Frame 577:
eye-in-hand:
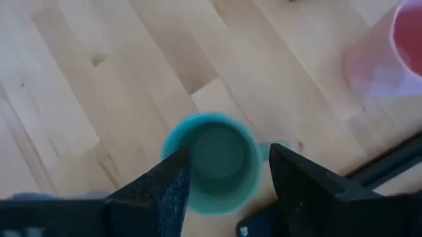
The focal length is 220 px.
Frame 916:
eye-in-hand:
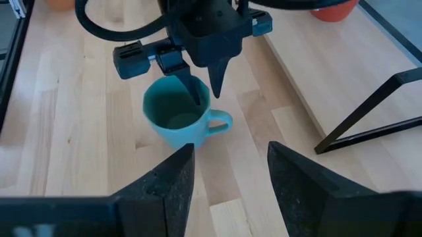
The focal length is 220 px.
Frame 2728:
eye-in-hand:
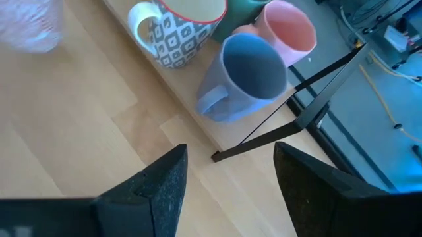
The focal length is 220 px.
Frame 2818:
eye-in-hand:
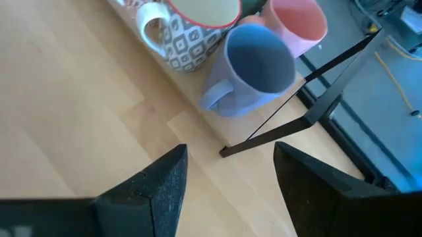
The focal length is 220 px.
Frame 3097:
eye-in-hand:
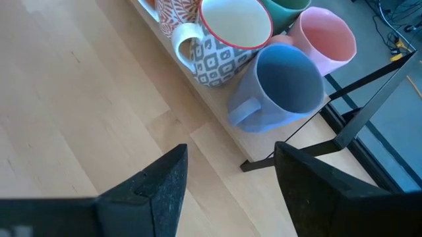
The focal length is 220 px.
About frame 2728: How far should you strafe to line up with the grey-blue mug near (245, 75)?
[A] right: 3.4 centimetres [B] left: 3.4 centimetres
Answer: A
